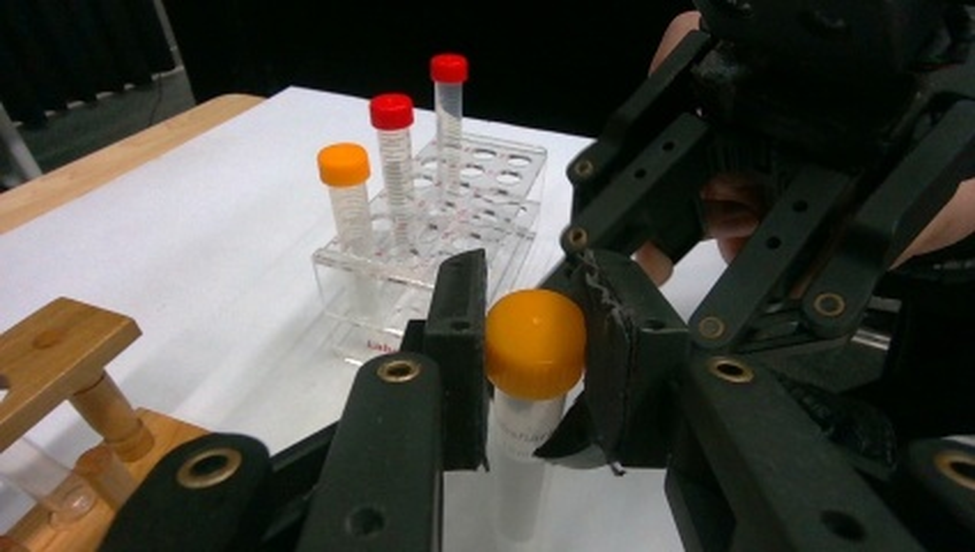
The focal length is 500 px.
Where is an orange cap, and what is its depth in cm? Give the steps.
Position in the image: (536, 323)
Opposite edges: (535, 290), (535, 399)
Apparent span = 399 - 290 = 109 px
Real span ≈ 2.0 cm
Depth = focal length × real span / apparent span = 500 × 2.0 / 109 = 9.2 cm
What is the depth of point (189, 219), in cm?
37.6
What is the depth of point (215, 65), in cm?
130.0
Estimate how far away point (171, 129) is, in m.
0.537
